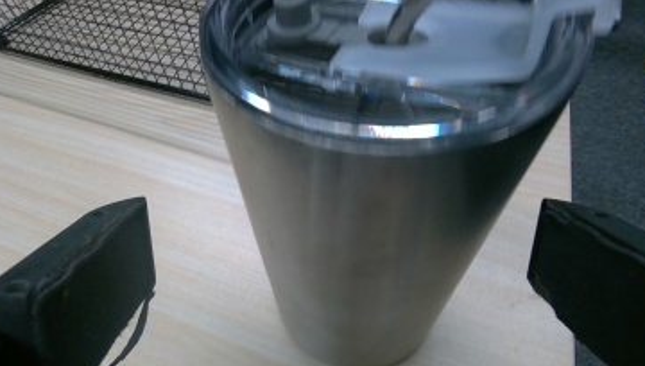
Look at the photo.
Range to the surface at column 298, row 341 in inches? Roughly 7.7 in.
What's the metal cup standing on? The metal cup is standing on a light wood-grain surface.
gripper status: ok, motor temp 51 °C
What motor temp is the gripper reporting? The gripper is reporting a motor temp of 51 °C.
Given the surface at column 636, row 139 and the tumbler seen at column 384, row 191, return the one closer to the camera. The tumbler seen at column 384, row 191.
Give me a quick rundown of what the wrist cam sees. A tapered stainless steel tumbler with a clear lid stands on a light wood-grain surface, between two dark gripper fingers. A black wire mesh item is behind it at the upper left, and a dark carpet-like surface shows on the right.
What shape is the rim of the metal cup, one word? Round
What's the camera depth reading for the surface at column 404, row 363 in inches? Roughly 7.8 in.
